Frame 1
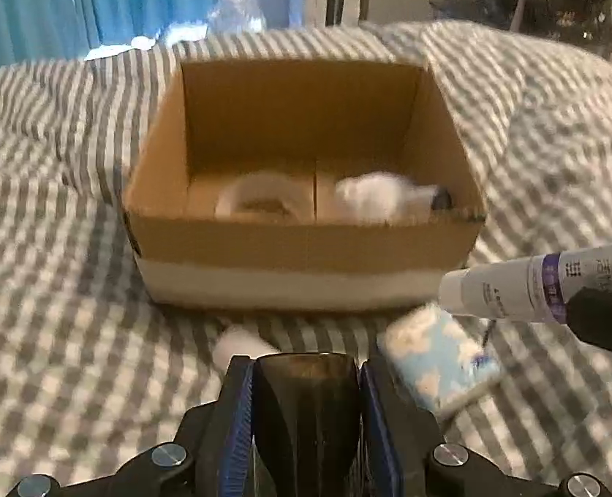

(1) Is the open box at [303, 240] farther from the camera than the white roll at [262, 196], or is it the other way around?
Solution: In this photo, of the open box at [303, 240] and the white roll at [262, 196], the more distant one is the white roll.
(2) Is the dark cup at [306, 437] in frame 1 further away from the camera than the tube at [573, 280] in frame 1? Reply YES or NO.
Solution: NO.
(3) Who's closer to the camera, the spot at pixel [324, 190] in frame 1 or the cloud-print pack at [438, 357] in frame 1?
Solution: Out of the spot at pixel [324, 190] in frame 1 and the cloud-print pack at [438, 357] in frame 1, closest to the camera is the cloud-print pack at [438, 357] in frame 1.
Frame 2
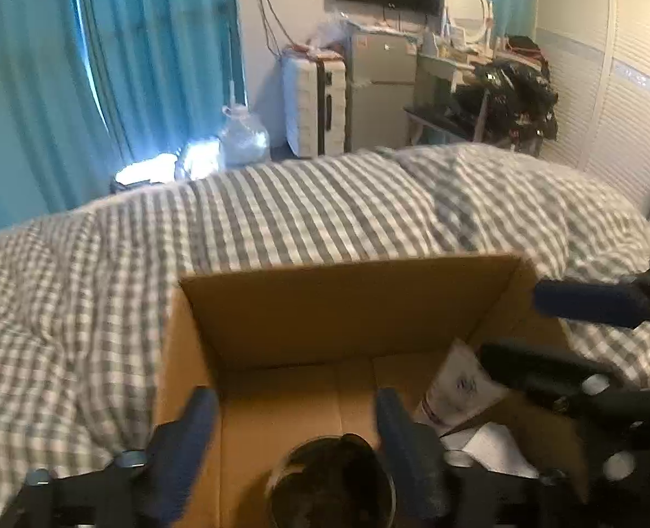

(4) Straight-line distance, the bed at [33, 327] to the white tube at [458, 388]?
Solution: Measured in 3D, the distance from the bed at [33, 327] to the white tube at [458, 388] is 377 millimetres.
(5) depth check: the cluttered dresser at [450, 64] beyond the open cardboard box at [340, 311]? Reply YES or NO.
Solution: YES.
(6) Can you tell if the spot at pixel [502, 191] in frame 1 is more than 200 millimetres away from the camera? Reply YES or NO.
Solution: YES.
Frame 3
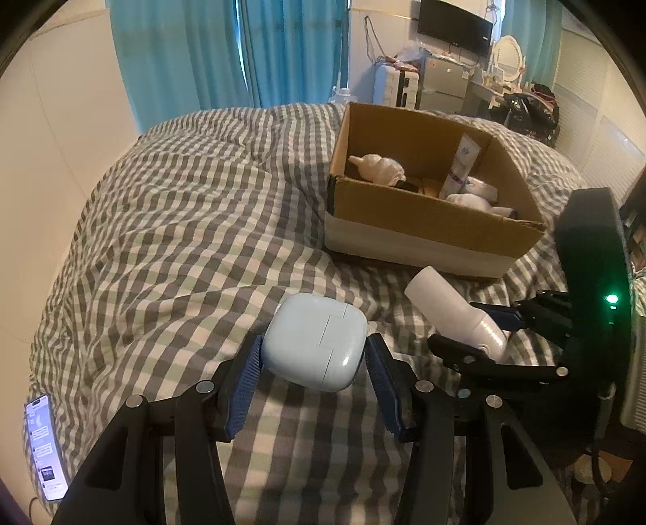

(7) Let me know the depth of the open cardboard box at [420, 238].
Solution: The open cardboard box at [420, 238] lies at roughly 203 millimetres from the camera.
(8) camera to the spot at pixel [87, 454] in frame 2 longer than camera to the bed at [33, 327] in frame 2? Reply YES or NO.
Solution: NO.
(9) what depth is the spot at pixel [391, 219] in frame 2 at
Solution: The camera sees the spot at pixel [391, 219] in frame 2 at a depth of 357 millimetres.
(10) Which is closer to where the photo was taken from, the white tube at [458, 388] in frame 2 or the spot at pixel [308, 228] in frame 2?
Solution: For the white tube at [458, 388] in frame 2 versus the spot at pixel [308, 228] in frame 2, closer to the camera is the white tube at [458, 388] in frame 2.
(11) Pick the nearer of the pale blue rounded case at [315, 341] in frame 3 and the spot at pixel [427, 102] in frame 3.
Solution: Of the two, the pale blue rounded case at [315, 341] in frame 3 and the spot at pixel [427, 102] in frame 3, the one nearest the camera is the pale blue rounded case at [315, 341] in frame 3.
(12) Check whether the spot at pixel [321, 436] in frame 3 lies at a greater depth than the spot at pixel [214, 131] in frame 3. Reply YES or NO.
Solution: NO.
